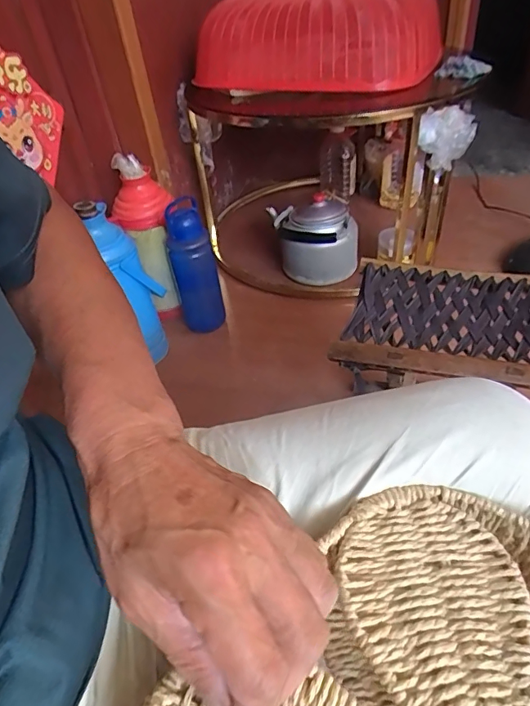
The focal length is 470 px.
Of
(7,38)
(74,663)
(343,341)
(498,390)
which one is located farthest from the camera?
(7,38)

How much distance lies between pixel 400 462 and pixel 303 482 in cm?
6.8

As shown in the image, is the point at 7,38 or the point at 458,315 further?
the point at 7,38

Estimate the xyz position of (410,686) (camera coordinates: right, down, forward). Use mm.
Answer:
(75, 172, 243)

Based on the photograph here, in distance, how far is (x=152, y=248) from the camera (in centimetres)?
112.4

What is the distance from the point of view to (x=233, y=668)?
7.47 inches

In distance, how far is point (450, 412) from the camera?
33.9 centimetres

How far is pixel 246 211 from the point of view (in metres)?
1.574

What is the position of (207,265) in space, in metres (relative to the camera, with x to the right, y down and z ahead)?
(-0.133, -0.203, 1.093)

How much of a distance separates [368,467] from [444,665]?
11.7 cm

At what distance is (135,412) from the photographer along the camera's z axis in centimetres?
26.4

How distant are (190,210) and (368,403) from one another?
2.536 ft

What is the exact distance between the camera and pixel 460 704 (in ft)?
0.771

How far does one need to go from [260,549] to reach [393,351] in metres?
0.454

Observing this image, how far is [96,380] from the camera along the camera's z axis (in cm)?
26.9

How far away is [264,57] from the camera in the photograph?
1.004 meters

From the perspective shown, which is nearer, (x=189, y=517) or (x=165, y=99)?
(x=189, y=517)

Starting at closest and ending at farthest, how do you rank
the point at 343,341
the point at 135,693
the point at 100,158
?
the point at 135,693, the point at 343,341, the point at 100,158

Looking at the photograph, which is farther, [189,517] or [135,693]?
[135,693]

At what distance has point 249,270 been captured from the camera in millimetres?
1357

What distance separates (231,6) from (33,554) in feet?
3.707

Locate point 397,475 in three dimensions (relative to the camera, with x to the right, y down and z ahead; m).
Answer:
(0.090, 0.083, 0.323)

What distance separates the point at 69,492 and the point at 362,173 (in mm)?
1524
